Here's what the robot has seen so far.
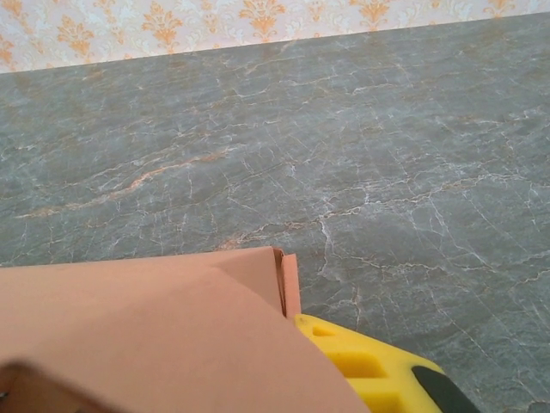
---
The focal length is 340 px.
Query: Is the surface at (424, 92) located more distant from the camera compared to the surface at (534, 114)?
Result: yes
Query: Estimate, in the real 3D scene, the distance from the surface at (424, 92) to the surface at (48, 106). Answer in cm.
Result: Estimated: 43.6cm.
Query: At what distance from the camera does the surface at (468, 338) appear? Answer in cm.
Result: 15.3cm or so.
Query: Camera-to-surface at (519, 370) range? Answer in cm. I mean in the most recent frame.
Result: Somewhere near 14.1cm.
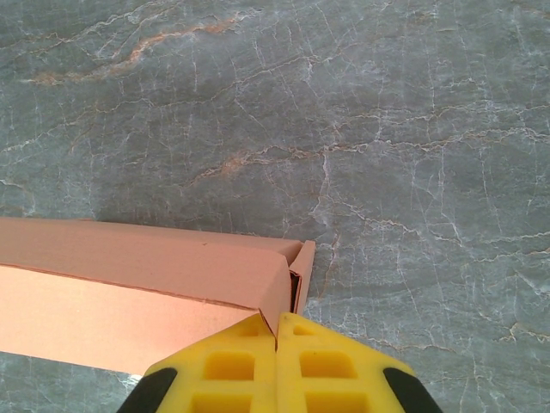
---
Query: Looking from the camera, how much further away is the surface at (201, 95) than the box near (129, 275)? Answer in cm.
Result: Looks like 12.8cm.
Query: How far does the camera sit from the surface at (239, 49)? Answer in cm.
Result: Roughly 23.1cm from the viewpoint.
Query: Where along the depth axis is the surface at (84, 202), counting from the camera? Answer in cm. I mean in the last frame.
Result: Close to 24.0cm.
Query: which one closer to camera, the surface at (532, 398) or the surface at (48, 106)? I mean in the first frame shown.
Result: The surface at (532, 398) is closest.
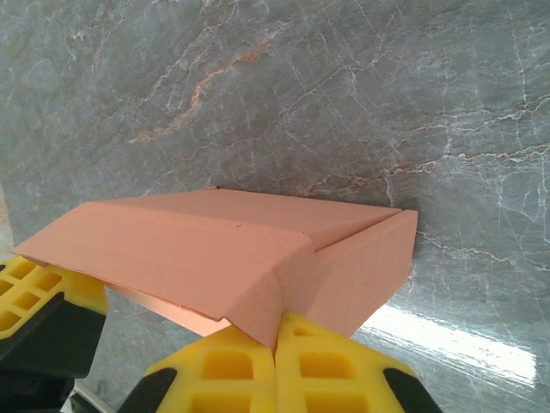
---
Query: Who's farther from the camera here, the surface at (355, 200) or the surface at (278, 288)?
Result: The surface at (355, 200) is farther.
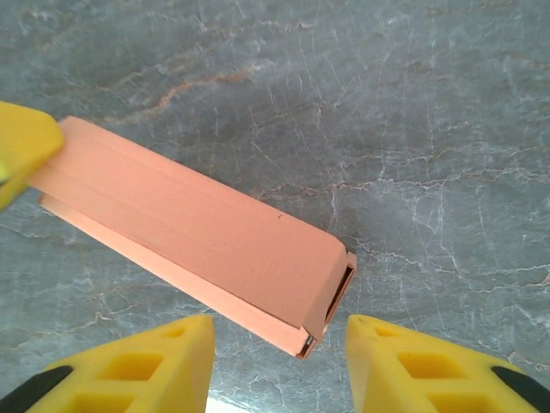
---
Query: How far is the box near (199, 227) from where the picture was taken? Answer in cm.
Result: That's 12.9cm.
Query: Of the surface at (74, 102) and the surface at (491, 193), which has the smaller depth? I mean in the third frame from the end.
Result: The closer one is the surface at (491, 193).
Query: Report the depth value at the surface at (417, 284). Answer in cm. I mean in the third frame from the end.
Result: Estimated at 19.9cm.
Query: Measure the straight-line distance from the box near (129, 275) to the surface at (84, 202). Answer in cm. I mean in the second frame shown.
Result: Estimated: 16.6cm.
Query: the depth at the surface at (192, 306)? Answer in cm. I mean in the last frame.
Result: Its depth is about 24.8cm.
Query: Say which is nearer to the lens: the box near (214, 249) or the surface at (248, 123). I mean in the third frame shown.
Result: Looks like the box near (214, 249).
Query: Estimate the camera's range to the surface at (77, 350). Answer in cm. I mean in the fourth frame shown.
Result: 26.5cm.
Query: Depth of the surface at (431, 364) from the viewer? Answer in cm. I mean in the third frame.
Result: 20.1cm from the camera.
